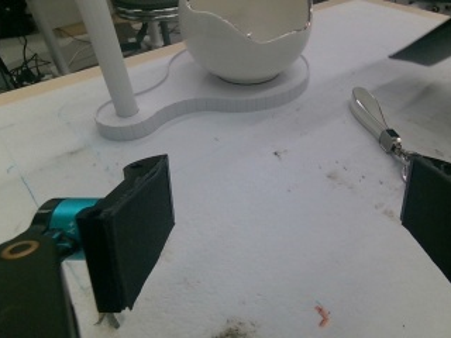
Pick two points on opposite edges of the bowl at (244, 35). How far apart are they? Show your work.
Actual span ≈ 11.8 cm
Edges: (185, 42), (306, 42)
Span in the image = 306 - 185 = 121 px
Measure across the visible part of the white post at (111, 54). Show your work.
Actual span ≈ 1.8 cm
Edges: (98, 60), (119, 52)
Span in the image = √((119 - 98)² + (60 - 52)²) = 22 px
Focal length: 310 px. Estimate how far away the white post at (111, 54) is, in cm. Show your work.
Depth = focal length · actual span / span in the image = 310 · 1.8 / 22 = 25.4 cm
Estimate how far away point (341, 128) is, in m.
0.295
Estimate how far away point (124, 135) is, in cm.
27.4
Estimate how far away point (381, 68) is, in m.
0.395
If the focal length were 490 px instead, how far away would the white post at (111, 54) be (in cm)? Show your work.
Depth = focal length · actual span / span in the image = 490 · 1.8 / 22 = 40.1 cm
